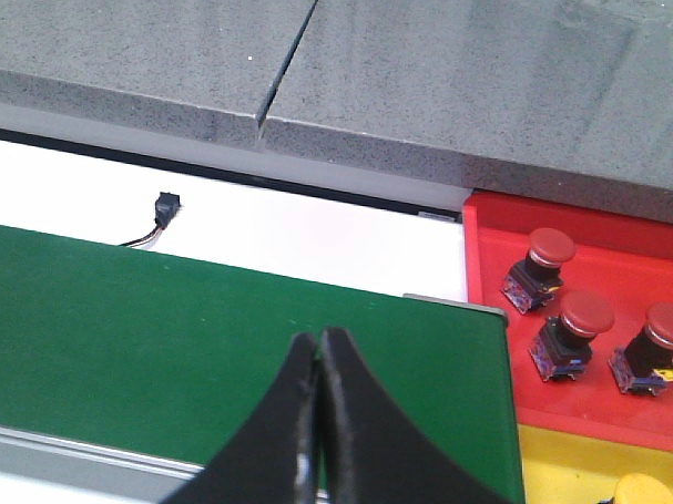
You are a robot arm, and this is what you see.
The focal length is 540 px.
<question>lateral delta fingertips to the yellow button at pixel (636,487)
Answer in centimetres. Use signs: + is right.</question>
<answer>18.1</answer>
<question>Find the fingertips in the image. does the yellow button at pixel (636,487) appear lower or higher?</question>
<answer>lower</answer>
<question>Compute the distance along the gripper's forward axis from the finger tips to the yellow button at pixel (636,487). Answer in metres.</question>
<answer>0.146</answer>
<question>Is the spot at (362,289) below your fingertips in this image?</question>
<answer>no</answer>
